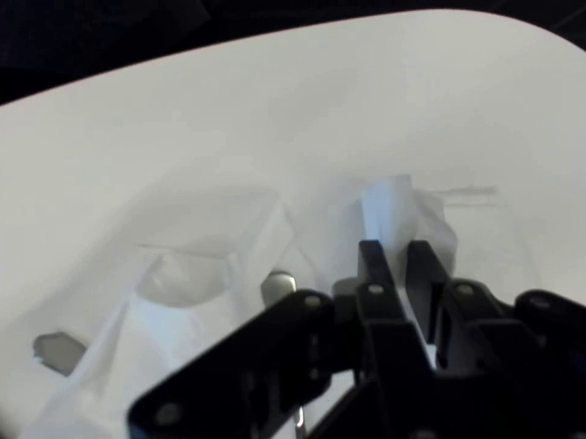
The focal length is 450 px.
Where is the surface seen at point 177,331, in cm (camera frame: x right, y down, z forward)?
(-5.1, 5.0, 20.0)

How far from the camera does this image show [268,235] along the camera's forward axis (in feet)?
0.780

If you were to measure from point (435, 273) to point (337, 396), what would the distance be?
0.160 metres

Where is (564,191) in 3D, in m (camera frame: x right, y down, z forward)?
(0.154, -0.016, 0.247)

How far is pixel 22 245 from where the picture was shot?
0.790 feet

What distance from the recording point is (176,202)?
0.238m

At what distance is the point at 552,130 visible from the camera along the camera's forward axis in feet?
0.781

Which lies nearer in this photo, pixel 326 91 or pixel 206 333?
pixel 206 333

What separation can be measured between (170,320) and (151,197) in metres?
0.070

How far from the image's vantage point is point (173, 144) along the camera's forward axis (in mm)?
231

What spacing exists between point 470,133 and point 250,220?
0.415 ft

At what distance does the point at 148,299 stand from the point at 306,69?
0.438ft

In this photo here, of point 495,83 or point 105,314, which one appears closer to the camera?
point 495,83

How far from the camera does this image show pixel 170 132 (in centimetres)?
22.9

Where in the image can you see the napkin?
(387, 210)

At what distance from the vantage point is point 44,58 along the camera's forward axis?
89.4cm

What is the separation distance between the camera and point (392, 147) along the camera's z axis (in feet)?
0.776

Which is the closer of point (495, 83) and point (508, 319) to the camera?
point (508, 319)
